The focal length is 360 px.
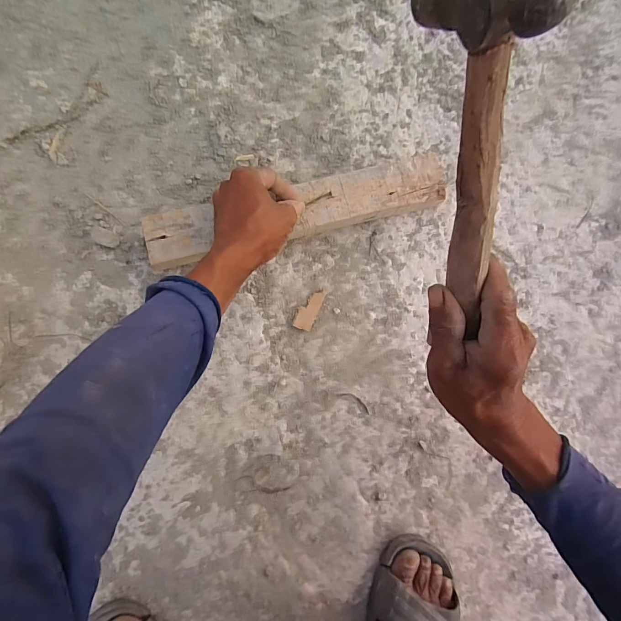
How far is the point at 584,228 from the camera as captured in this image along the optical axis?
0.509m

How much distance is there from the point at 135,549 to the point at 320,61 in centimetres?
63.9

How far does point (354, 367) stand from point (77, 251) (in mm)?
361

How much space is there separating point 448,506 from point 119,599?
16.09 inches

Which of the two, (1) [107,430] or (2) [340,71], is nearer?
(1) [107,430]

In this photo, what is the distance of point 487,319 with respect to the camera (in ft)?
0.789

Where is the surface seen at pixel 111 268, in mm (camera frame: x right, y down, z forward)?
(-235, -49, 430)

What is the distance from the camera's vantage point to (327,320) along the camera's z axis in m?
0.466

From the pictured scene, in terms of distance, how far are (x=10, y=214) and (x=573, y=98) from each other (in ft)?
2.450

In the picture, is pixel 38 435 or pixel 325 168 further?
pixel 325 168

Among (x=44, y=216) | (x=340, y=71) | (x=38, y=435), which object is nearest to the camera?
(x=38, y=435)

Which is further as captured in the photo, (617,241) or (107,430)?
(617,241)

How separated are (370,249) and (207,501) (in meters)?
0.370

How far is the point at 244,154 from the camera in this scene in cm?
45.4

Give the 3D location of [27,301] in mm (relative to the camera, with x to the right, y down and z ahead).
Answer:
(-326, -10, 419)

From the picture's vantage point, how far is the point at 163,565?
43.0cm

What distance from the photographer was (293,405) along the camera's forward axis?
1.494ft

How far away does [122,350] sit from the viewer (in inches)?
8.79

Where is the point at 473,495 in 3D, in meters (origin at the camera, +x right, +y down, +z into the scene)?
(0.221, 0.250, 0.493)

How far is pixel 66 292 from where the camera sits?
0.420 meters

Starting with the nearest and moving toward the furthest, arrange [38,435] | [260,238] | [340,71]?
[38,435] < [260,238] < [340,71]

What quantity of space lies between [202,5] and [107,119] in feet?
0.602

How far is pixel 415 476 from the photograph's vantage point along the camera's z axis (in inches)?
18.72
